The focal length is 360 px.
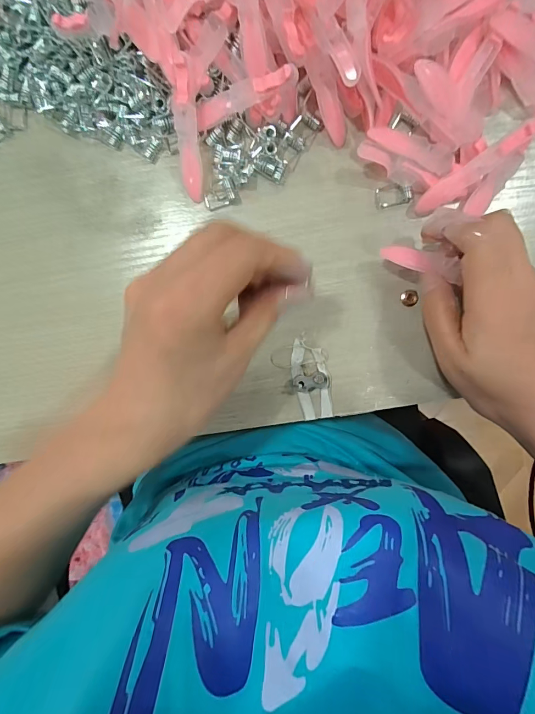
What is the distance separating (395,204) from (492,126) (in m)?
0.08

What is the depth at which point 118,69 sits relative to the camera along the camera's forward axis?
23.9 centimetres

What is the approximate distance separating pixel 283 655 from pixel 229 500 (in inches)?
2.71

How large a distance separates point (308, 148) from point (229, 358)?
172 millimetres

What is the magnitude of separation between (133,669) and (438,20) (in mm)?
355

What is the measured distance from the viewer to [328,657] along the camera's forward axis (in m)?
0.14

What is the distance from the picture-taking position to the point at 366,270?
250 millimetres

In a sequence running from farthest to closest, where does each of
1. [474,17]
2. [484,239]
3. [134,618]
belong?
[474,17], [484,239], [134,618]

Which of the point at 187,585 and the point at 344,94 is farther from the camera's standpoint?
the point at 344,94

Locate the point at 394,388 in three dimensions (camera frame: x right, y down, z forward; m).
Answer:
(0.091, 0.023, 0.256)

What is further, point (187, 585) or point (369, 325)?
point (369, 325)

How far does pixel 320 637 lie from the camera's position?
5.79 inches

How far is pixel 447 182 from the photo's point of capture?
0.23 m

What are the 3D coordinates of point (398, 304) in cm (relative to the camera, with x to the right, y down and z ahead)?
(9.1, -3.7, 24.9)

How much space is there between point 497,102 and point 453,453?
0.31 m

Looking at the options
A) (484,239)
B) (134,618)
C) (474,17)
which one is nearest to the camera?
(134,618)

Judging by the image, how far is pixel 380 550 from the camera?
15.4 centimetres

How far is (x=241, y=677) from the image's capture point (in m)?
0.13

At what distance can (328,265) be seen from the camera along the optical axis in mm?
252

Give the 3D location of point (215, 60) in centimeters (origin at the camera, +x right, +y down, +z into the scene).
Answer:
(-3.3, -18.6, 22.4)

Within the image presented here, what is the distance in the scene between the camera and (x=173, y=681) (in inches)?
5.03

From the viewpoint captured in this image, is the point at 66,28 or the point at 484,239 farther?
the point at 66,28

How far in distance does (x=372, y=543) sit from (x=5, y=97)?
1.193 feet
